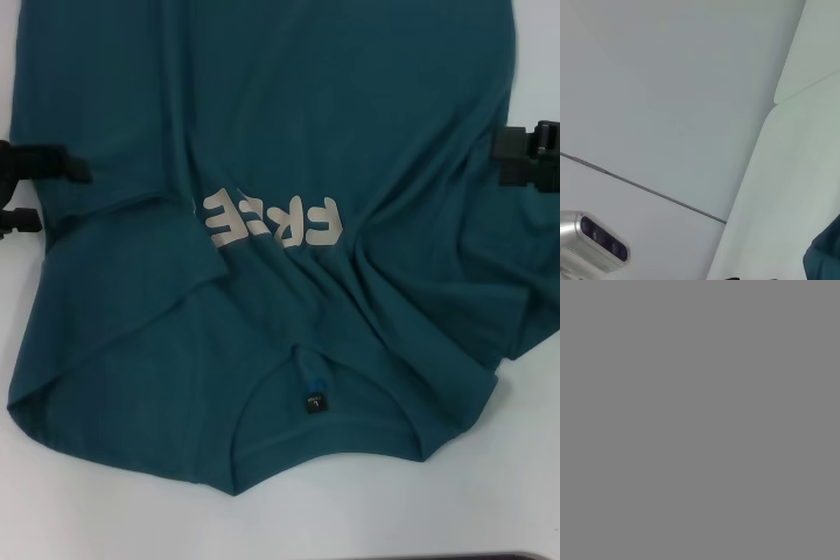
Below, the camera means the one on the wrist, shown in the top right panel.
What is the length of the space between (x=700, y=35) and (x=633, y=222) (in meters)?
0.29

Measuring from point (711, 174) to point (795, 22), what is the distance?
11.00 inches

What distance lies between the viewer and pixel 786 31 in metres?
1.02

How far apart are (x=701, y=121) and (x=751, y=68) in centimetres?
11.5

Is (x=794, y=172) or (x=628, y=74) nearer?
(x=794, y=172)

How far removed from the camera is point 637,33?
954 mm

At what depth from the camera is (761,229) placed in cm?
79.6

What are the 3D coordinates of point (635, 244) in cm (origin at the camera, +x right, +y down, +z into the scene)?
(-8.4, 13.8, 90.7)

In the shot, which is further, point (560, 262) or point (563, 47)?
point (563, 47)

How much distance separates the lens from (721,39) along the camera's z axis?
0.99m

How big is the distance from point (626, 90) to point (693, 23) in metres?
0.14

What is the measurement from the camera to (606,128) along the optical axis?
0.92 metres

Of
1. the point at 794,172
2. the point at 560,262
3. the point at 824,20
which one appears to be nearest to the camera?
the point at 560,262

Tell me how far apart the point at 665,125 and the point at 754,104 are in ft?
0.46

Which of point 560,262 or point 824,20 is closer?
point 560,262

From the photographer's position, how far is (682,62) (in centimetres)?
96.7

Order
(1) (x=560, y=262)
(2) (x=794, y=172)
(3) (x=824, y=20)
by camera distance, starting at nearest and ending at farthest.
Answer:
(1) (x=560, y=262)
(2) (x=794, y=172)
(3) (x=824, y=20)

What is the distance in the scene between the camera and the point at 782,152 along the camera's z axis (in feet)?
2.75

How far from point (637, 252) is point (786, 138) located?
25.1cm

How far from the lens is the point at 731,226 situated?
0.91 m

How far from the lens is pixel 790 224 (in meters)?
0.71

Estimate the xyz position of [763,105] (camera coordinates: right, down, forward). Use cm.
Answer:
(9.4, -5.2, 99.2)

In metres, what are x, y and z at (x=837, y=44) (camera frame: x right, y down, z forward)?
(0.170, -0.119, 0.814)
